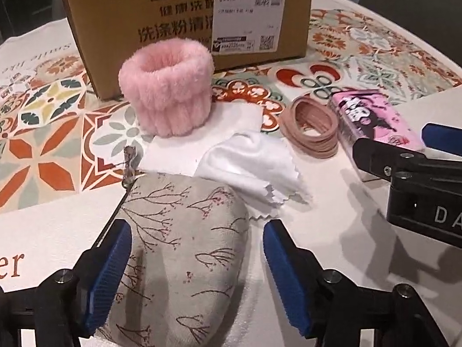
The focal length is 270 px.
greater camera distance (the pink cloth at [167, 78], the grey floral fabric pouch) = pink cloth
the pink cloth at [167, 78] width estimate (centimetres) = 5.9
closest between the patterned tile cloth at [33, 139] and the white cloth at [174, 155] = white cloth
